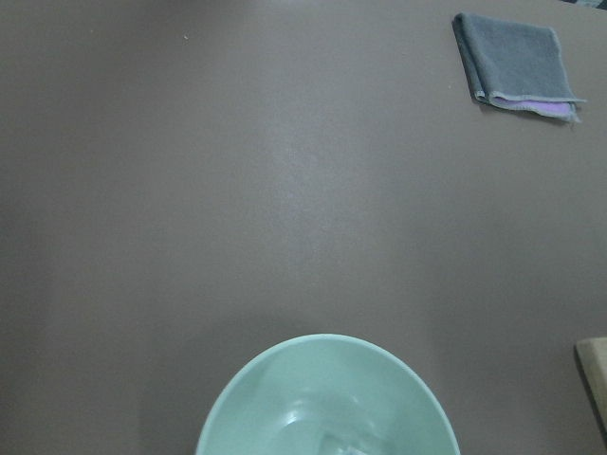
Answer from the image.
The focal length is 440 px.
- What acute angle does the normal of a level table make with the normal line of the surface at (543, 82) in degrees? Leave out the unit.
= 2
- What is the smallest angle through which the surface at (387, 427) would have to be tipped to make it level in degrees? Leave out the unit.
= 61
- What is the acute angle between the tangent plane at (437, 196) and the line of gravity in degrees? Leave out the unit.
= 90
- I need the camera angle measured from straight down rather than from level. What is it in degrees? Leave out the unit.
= 30
